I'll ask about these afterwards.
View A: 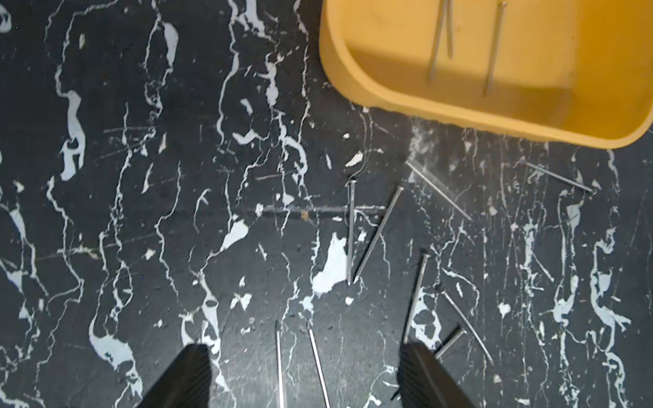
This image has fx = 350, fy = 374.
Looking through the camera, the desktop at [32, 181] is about 0.21 meters away.
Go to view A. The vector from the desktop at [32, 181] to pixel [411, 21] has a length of 0.28 meters.
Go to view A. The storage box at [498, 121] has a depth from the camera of 0.21 meters.
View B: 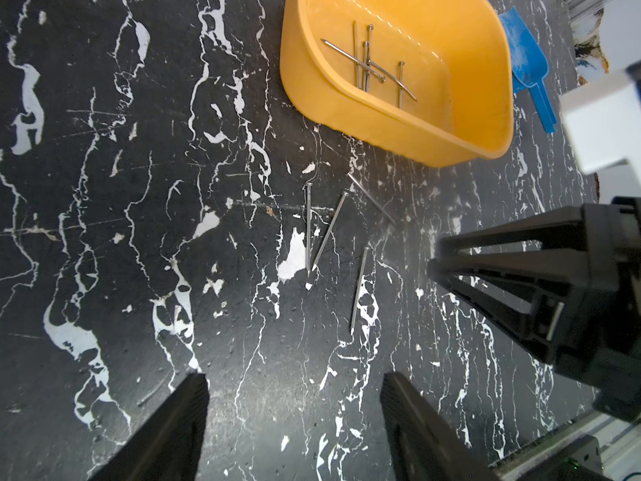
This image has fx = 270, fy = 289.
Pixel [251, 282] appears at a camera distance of 0.20 meters.
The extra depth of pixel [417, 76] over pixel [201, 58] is 0.12 meters.
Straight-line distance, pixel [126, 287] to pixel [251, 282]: 0.08 meters.
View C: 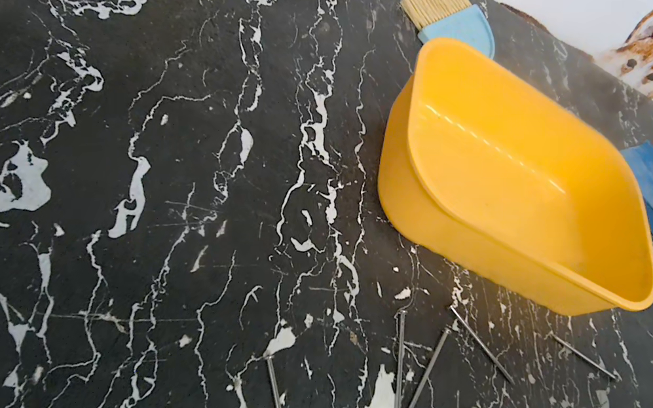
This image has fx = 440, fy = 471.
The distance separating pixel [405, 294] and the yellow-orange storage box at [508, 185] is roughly 0.17 meters.
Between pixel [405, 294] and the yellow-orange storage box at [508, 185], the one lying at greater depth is the yellow-orange storage box at [508, 185].
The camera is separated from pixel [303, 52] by 0.37 meters.
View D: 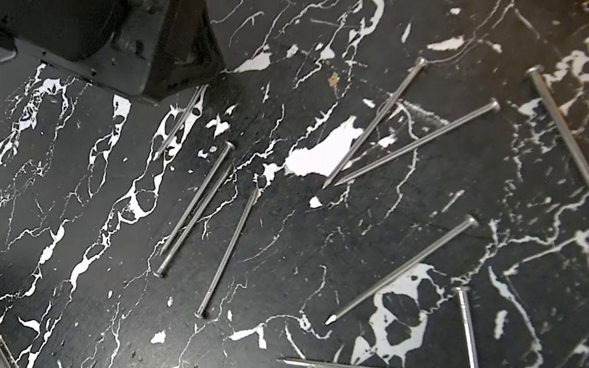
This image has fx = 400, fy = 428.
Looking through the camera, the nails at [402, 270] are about 0.20 meters away.
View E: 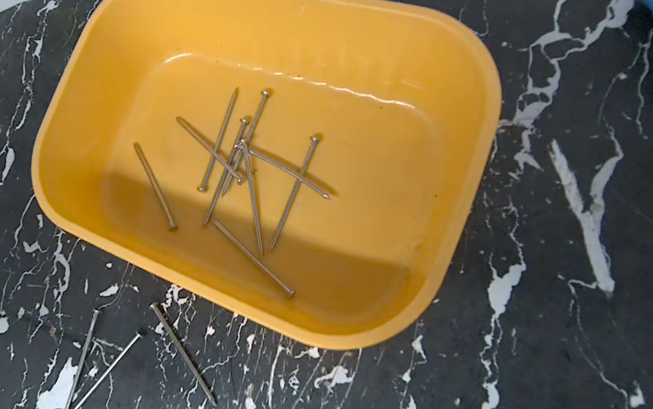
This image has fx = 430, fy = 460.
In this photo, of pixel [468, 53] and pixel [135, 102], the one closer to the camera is pixel [468, 53].
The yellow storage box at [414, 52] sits 0.26 meters from the camera.
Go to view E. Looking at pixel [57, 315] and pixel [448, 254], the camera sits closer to pixel [448, 254].
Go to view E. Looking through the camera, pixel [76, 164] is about 0.27 meters away.
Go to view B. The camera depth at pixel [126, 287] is 0.16 meters.
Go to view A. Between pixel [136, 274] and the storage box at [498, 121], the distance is 0.24 meters.
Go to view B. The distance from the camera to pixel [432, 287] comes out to 0.30 meters.
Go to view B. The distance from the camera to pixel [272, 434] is 0.20 meters.
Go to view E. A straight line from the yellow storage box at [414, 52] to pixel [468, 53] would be 0.03 meters long.
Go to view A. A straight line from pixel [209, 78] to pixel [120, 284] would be 0.14 meters long.
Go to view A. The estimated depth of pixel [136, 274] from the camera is 0.23 meters.
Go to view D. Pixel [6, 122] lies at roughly 0.30 meters from the camera.
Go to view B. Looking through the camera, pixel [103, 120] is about 0.16 meters away.
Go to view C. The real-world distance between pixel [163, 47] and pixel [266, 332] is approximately 0.20 meters.
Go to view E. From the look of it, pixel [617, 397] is 0.25 meters from the camera.
